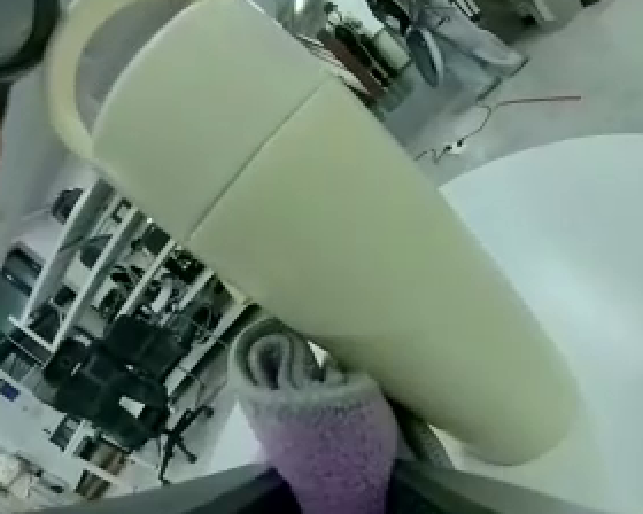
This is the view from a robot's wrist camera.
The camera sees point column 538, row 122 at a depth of 1.664 m.
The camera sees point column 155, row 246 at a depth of 3.135 m.
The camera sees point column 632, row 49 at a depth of 1.357 m.
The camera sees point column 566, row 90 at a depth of 1.644 m.
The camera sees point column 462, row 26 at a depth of 2.239 m.
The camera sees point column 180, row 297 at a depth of 3.359 m.
